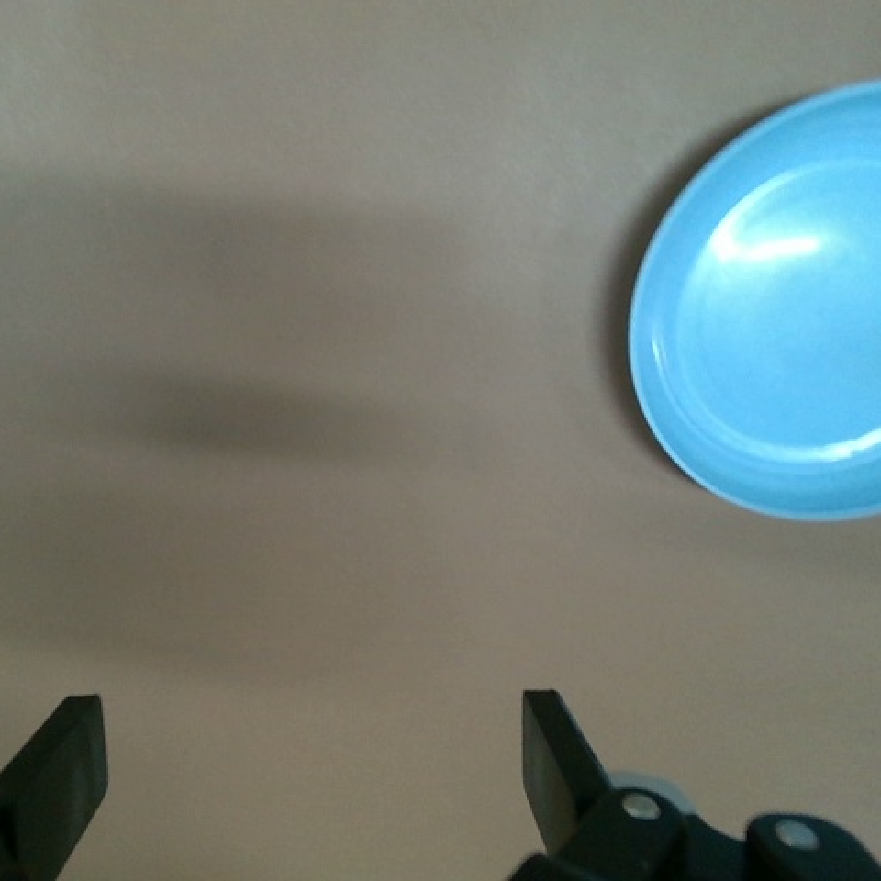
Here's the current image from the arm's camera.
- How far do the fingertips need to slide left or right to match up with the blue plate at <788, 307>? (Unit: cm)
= right 21.7
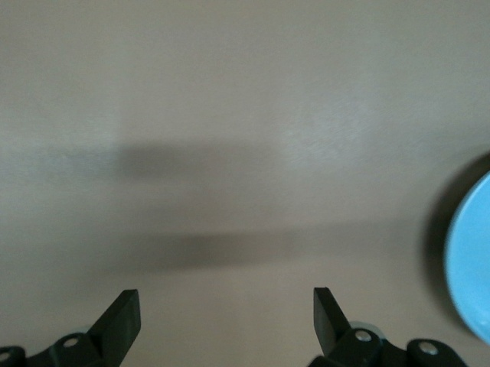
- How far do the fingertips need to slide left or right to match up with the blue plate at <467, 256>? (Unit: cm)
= right 21.2
